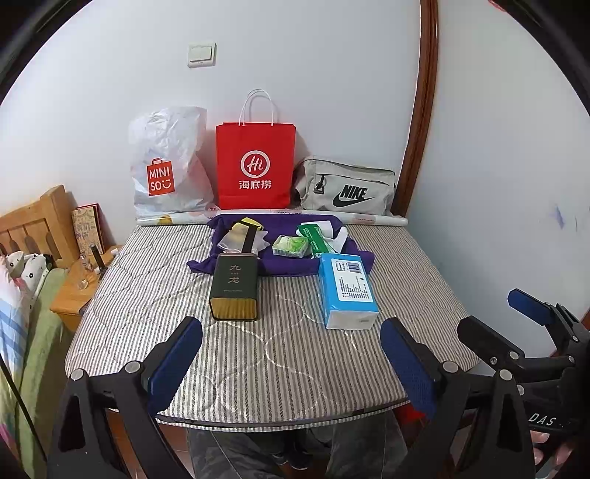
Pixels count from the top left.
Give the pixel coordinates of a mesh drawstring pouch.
I'd need a view that shows the mesh drawstring pouch, and this one doesn't.

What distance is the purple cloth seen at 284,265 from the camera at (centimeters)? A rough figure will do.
Roughly 47 cm from the viewpoint.

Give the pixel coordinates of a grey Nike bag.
347,190

